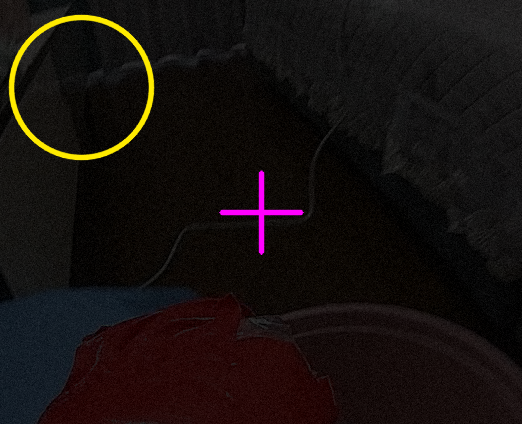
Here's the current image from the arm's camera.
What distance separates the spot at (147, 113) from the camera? 1.540 m
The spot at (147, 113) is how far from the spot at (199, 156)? 0.423 m
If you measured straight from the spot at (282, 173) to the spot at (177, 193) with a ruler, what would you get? 0.237 m
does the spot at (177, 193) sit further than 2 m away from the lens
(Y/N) N
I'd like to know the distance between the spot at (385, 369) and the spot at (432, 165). 0.420 m
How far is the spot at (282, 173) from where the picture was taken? 1.106 m
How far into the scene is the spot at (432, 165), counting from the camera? 0.686 m
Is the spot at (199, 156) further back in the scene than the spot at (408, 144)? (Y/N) Y
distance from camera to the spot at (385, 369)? 0.342 m
